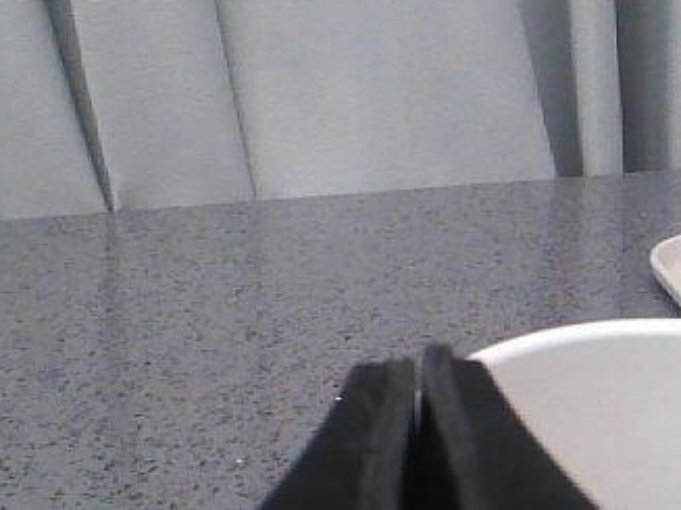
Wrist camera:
Please determine how far apart the point at x=7, y=463 and the point at x=392, y=202 are.
(a) 301 mm
(b) 571 mm
(a)

Please determine how far apart the point at x=459, y=111 and the point at x=32, y=375 are.
(a) 138 mm
(b) 300 mm
(b)

Please determine how far apart the point at x=213, y=317 and the point at x=267, y=5 are.
(a) 111 mm
(b) 216 mm
(c) 57 mm
(b)

Please tell me the depth of the point at x=392, y=202 as seen from the camera.
(a) 606 mm
(b) 288 mm
(a)

How much farther from the camera is the point at x=213, y=317 than the point at x=7, y=463?
(a) 106 mm
(b) 214 mm
(c) 52 mm
(d) 26 mm
(a)

From the camera's viewpoint, is the point at x=459, y=111 closer in than the point at x=32, y=375?
(a) Yes
(b) No
(b)

